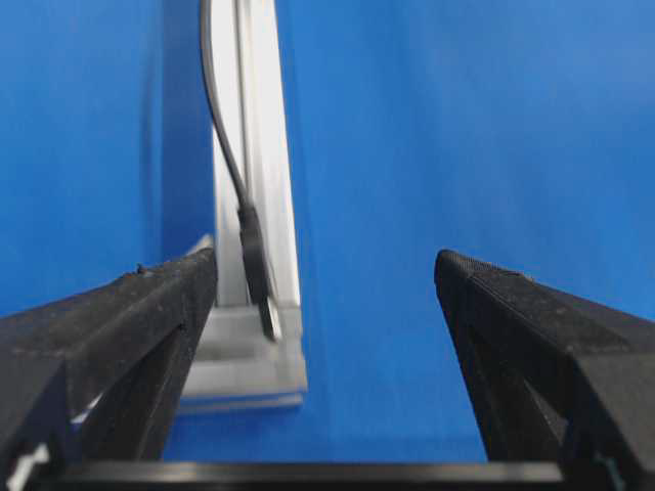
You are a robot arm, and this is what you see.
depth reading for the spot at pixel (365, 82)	33 cm
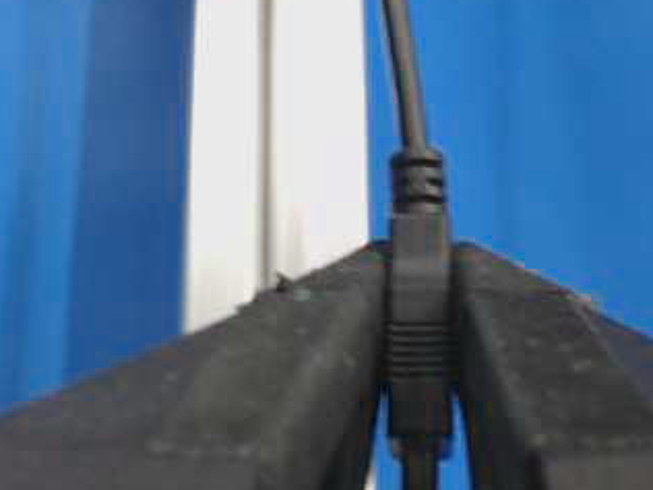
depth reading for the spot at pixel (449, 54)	26 cm
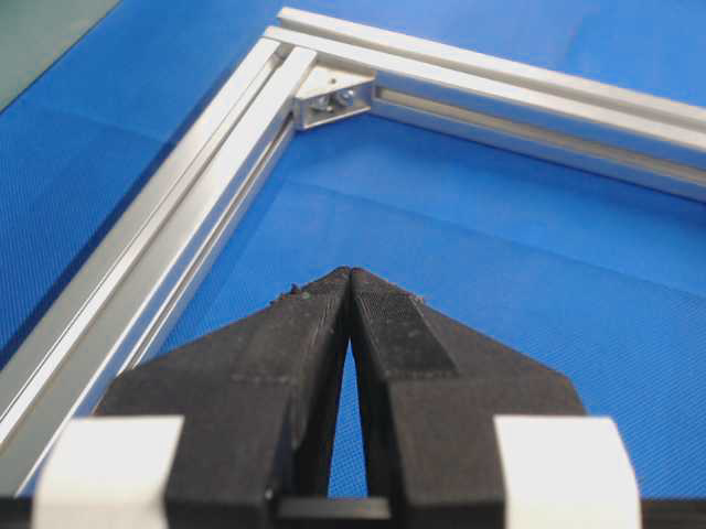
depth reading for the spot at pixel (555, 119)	32 cm
